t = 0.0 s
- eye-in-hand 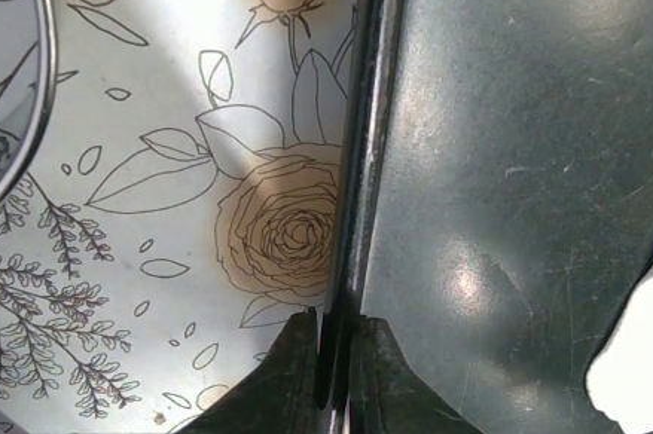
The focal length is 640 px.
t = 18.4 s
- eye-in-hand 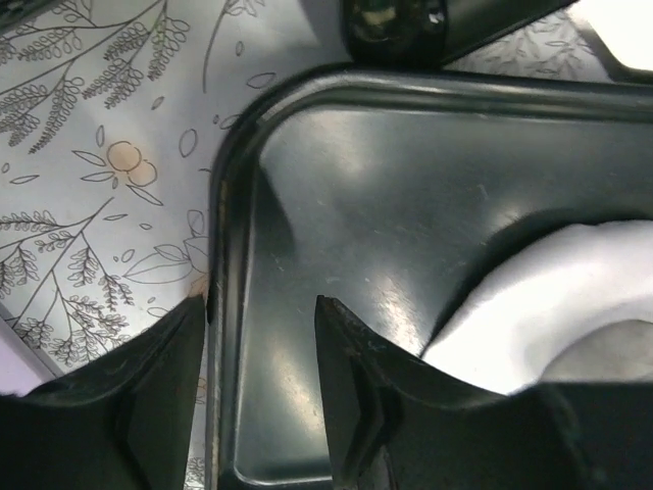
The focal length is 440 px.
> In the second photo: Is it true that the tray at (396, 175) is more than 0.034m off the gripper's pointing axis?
yes
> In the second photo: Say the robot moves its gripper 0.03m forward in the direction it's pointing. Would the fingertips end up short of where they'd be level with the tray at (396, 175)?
yes
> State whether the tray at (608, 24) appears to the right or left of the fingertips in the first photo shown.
right
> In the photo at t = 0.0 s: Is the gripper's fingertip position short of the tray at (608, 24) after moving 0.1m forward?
no
